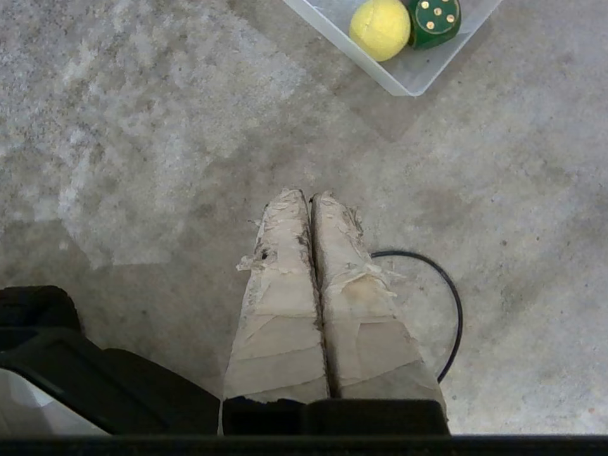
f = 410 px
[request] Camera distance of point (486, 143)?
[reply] 20.2in.
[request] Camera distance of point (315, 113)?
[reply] 19.8in.
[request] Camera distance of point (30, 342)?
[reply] 12.3in.
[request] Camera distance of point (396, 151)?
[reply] 20.1in.
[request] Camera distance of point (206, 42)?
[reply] 19.2in.
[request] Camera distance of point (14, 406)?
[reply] 11.0in.
